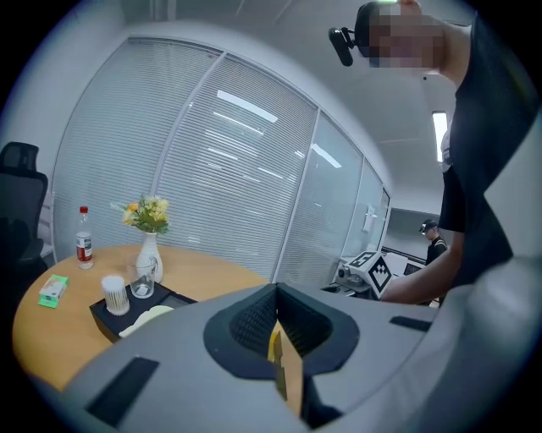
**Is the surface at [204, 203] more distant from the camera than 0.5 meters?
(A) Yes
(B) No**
(A)

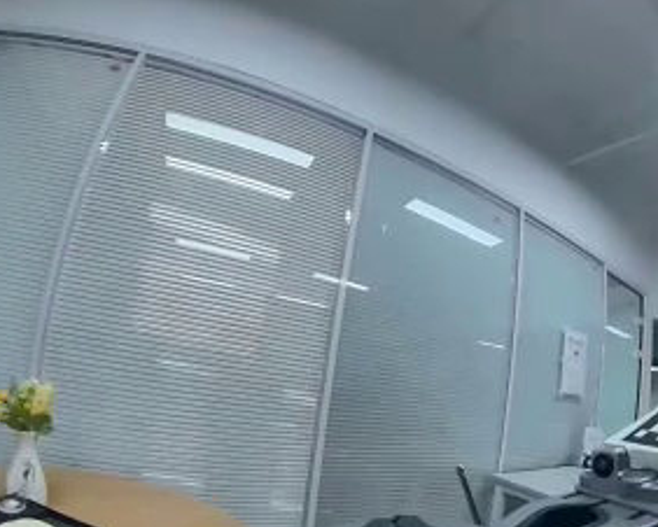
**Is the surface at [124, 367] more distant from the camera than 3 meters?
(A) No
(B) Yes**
(A)

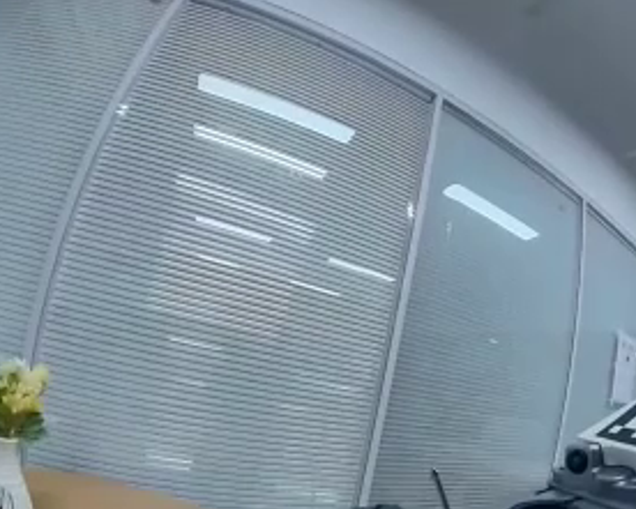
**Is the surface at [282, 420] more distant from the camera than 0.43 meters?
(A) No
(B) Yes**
(B)

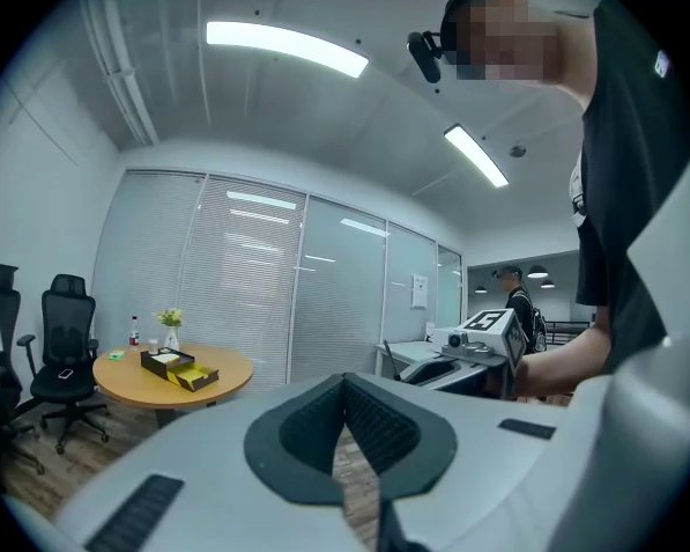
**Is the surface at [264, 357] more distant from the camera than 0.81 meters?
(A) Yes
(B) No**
(A)

